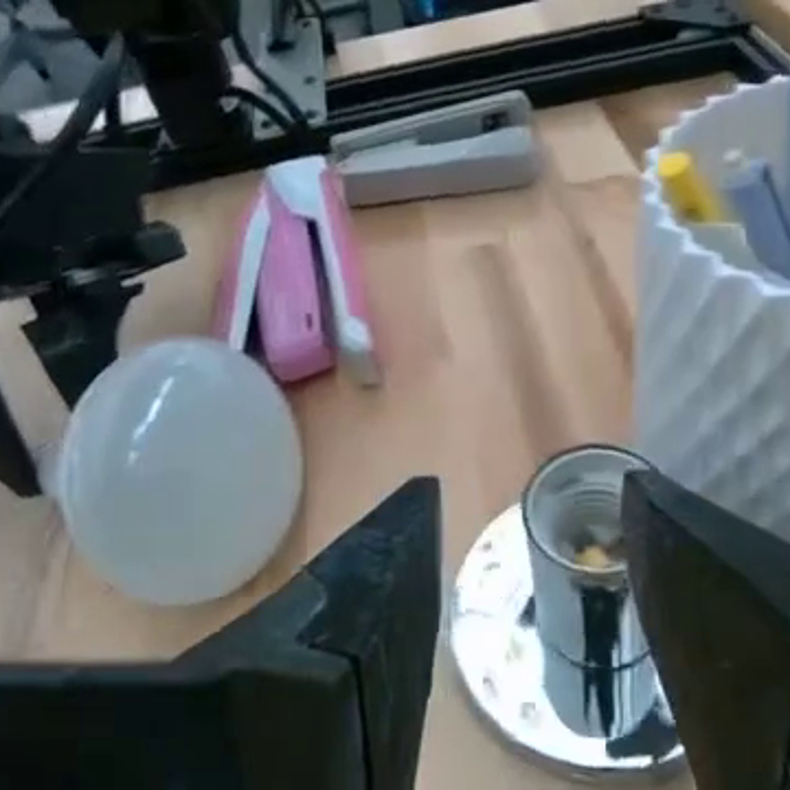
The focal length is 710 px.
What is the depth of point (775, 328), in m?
0.171
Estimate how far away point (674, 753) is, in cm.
20.4
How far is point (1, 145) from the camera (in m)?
0.261
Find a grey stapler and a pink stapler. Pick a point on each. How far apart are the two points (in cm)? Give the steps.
Grey stapler: pixel (457, 150), depth ≈ 41.9 cm
Pink stapler: pixel (292, 281), depth ≈ 34.9 cm
Difference across the image ≈ 11.9 cm
Depth difference = 41.9 − 34.9 = 7.0 cm
Straight-line distance = √(difference across the image² + depth difference²) = √(11.9² + 7.0²) = 13.8 cm
